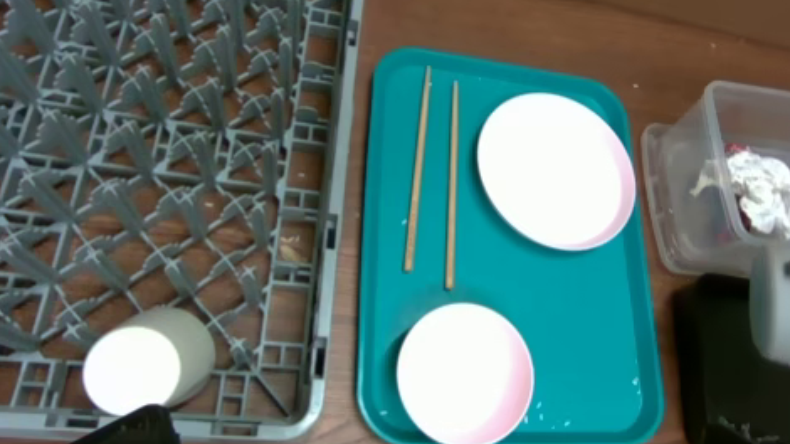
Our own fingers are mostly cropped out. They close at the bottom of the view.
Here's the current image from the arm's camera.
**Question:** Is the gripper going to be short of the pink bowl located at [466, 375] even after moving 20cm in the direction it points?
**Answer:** Yes

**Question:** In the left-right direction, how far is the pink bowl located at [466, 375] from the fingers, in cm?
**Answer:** Right by 2.3cm

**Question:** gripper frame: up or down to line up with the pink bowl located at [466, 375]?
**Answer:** Down

